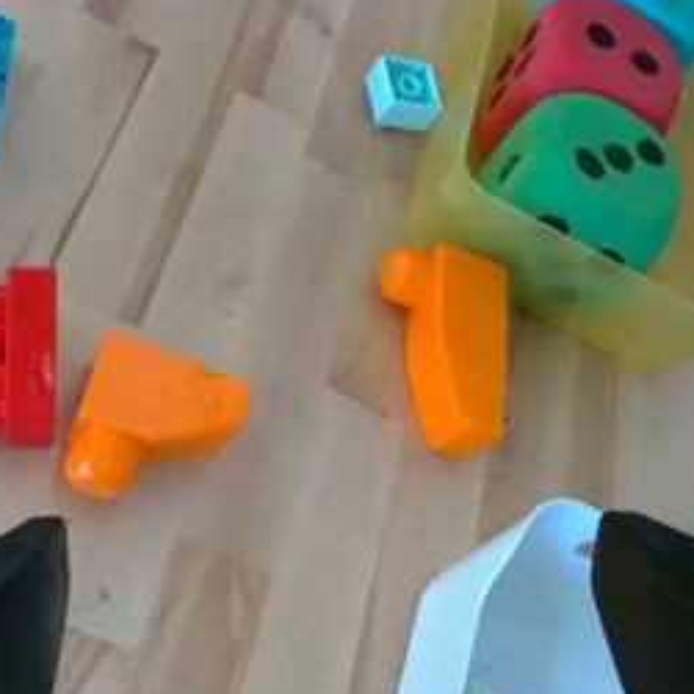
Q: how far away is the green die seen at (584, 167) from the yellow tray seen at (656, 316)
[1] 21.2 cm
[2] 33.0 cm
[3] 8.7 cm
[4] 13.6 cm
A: 3
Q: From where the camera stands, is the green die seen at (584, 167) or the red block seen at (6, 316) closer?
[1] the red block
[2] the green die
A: 1
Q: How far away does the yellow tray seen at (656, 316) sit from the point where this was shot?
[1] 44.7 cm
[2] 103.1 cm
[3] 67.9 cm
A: 1
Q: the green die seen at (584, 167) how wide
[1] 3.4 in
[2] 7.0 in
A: 1
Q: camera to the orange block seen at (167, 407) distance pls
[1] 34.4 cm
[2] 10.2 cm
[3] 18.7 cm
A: 1
